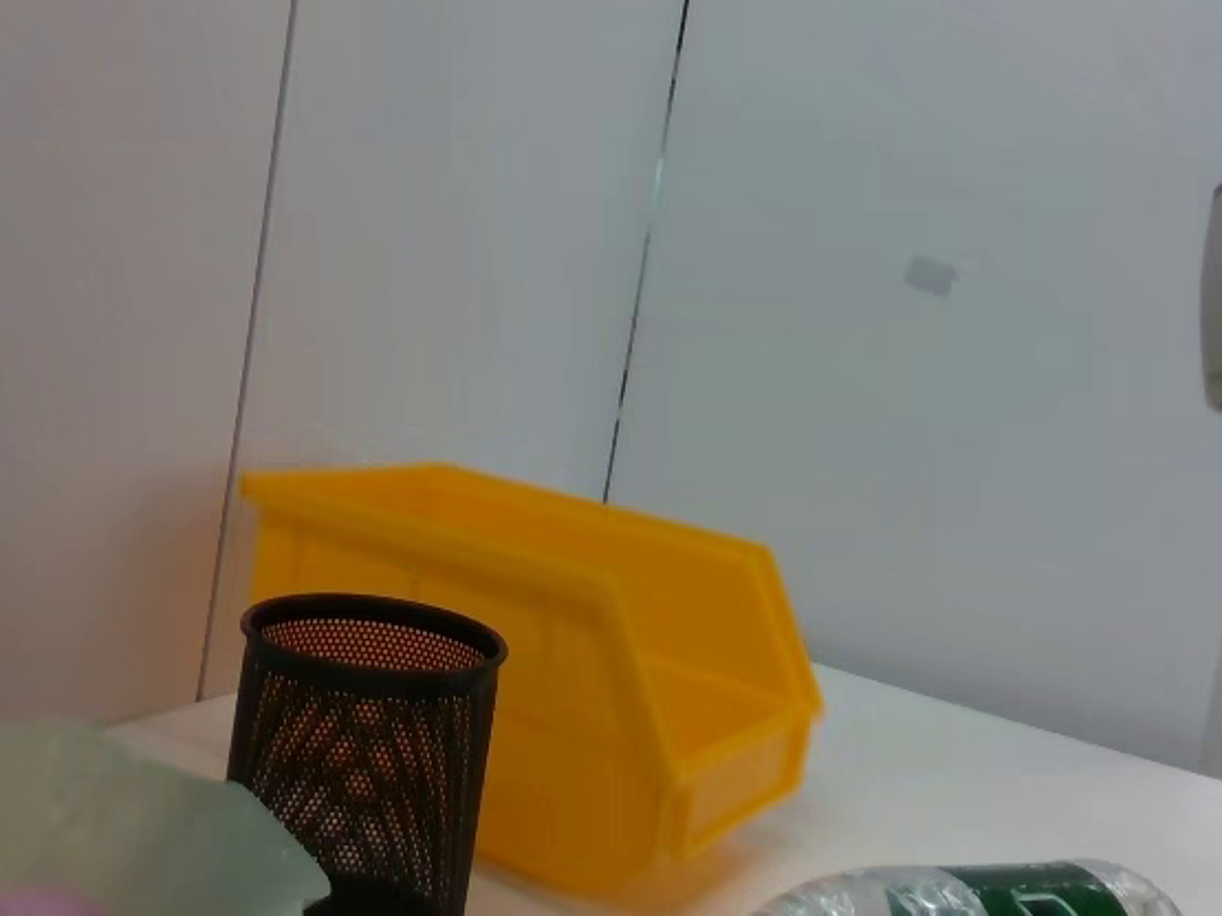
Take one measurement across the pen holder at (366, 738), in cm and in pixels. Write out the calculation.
True span ≈ 7.6 cm
Edges: (232, 744), (486, 770)
Span in the image = √((486 − 232)² + (770 − 744)²) = 255 px
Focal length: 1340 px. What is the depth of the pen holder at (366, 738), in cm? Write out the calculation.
Depth = focal length × true span ÷ span in the image = 1340 × 7.6 ÷ 255 = 39.9 cm
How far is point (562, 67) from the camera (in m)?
0.817
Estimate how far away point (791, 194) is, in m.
0.916
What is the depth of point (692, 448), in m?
0.948
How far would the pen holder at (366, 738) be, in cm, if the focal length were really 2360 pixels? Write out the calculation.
Depth = focal length × true span ÷ span in the image = 2360 × 7.6 ÷ 255 = 70.3 cm
